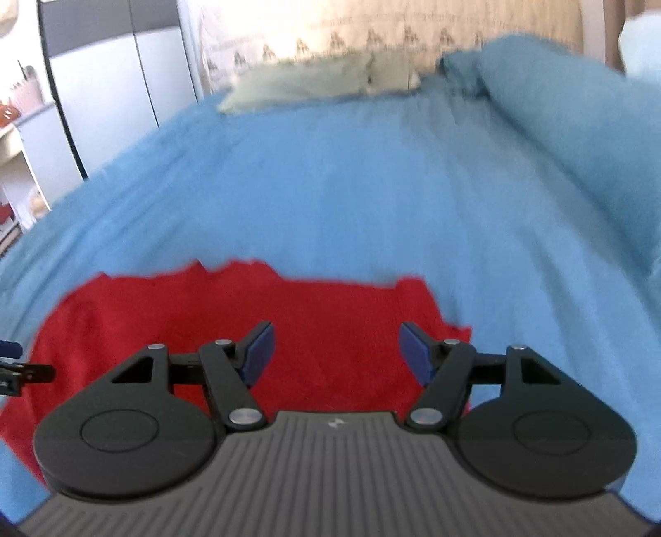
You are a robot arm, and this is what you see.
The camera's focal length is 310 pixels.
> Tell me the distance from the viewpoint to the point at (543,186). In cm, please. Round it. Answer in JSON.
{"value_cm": 35}
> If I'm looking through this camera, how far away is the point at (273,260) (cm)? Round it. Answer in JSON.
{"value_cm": 31}
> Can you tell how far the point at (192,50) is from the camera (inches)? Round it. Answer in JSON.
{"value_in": 41}
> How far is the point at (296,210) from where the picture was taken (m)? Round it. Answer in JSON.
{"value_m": 0.39}
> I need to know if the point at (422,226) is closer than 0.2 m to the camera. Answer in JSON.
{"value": false}
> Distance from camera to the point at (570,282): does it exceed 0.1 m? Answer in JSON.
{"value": true}
